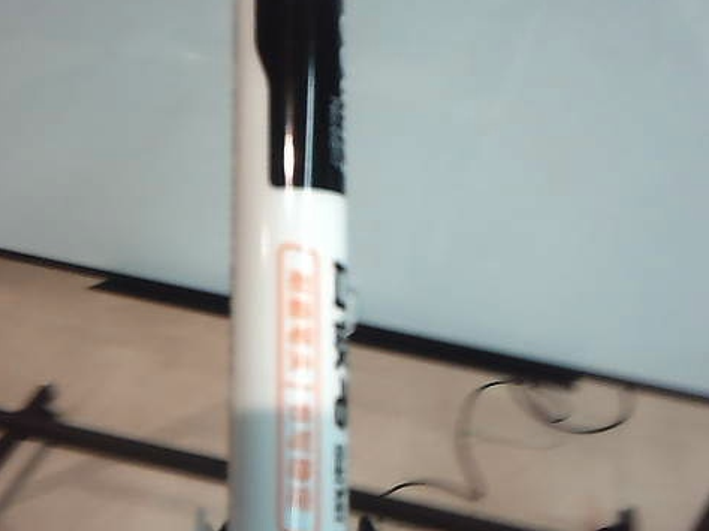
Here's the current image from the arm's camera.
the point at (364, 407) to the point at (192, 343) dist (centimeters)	49.4
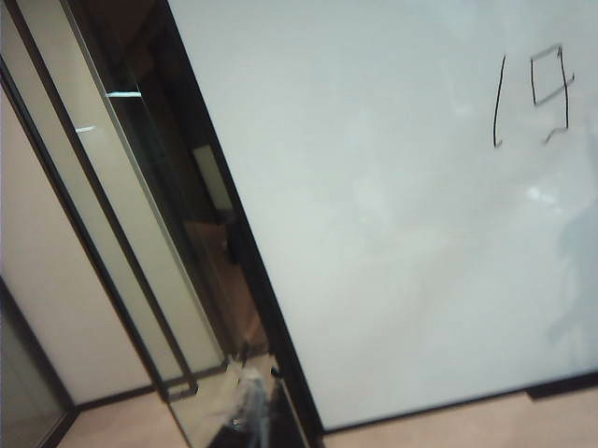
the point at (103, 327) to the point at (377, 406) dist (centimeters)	189.7
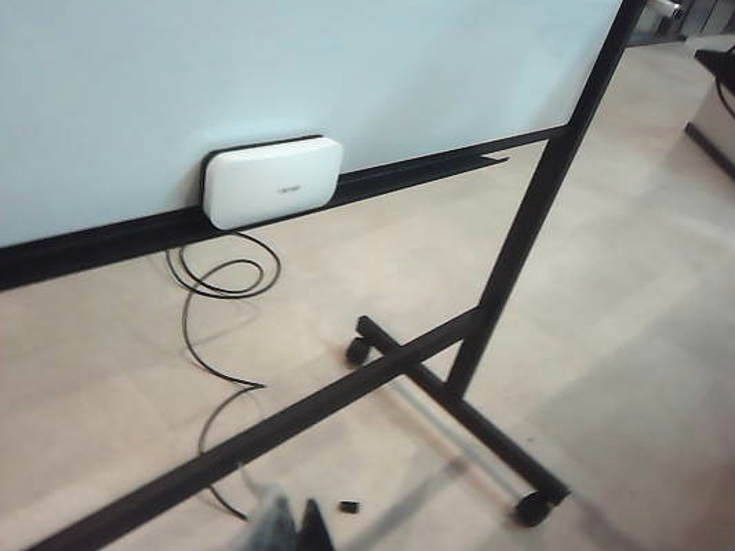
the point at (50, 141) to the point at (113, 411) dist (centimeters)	87.4
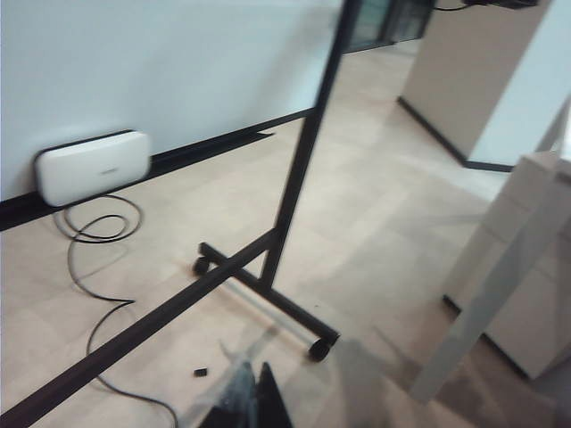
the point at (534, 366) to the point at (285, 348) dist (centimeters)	77.2
